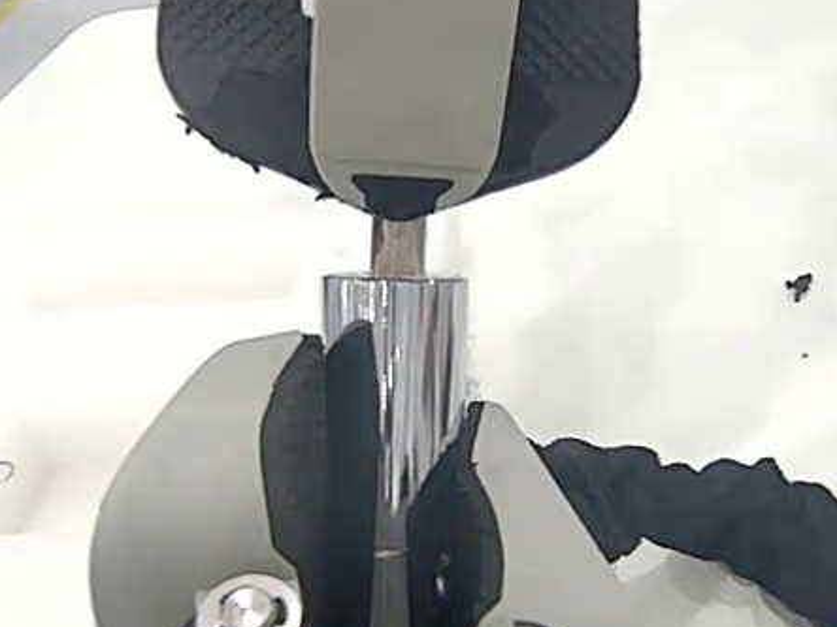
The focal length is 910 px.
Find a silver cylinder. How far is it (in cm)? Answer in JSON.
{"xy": [394, 332], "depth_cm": 11.7}
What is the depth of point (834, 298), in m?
0.299
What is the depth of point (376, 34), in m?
0.092
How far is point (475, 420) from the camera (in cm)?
12.6
